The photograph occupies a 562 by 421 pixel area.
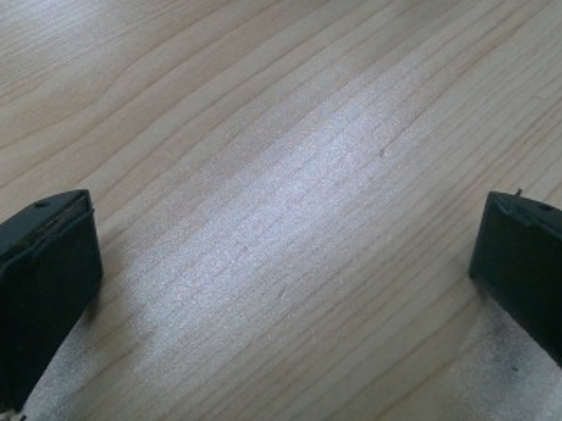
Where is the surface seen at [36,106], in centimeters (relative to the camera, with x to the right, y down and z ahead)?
(-7.5, -3.2, 11.2)

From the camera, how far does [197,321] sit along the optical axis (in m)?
0.092

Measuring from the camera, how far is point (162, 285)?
0.094 metres

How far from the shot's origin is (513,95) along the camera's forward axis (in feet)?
0.410

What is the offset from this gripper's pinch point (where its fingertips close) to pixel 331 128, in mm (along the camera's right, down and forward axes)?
(11, -27, 4)

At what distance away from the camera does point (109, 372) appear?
0.282 ft

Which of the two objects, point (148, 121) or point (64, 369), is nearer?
point (64, 369)

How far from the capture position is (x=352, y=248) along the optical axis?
0.102m

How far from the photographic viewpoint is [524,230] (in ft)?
0.236

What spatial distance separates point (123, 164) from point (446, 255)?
9.2 cm

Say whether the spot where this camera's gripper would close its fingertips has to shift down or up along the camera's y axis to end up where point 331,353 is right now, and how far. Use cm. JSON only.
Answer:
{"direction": "down", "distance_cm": 3.2}

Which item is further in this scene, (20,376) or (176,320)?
(176,320)

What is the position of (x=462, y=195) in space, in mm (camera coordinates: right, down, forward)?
(51, -4, 110)

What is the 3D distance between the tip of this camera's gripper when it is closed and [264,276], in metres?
0.023

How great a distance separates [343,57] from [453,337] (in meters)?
0.091

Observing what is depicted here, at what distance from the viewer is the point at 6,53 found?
119mm

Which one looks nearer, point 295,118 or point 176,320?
point 176,320

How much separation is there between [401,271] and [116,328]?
0.073 m

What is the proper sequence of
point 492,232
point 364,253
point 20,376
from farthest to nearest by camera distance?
point 364,253 > point 492,232 > point 20,376

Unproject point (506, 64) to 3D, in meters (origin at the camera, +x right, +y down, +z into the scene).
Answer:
(0.075, -0.049, 0.130)

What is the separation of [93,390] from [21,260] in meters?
0.042

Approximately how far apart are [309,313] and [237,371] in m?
0.022

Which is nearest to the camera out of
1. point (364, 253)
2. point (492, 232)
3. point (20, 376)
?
point (20, 376)

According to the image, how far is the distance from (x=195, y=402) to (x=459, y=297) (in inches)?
2.72

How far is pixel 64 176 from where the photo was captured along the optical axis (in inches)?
4.09

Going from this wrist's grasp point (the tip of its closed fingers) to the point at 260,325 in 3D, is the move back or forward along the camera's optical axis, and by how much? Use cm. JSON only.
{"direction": "back", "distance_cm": 1.9}

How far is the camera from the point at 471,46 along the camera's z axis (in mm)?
132
